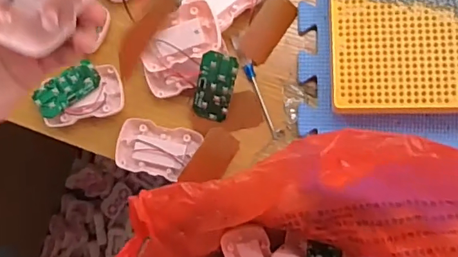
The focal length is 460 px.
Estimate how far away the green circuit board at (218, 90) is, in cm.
47.4
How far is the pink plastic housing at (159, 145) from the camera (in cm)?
49.0
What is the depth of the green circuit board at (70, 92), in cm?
49.7
